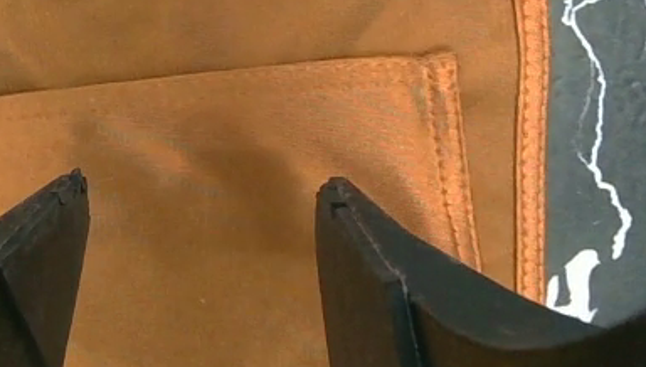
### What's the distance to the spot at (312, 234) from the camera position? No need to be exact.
191 millimeters

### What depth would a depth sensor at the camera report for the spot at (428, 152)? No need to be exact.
189 millimeters

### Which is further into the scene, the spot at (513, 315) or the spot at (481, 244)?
the spot at (481, 244)

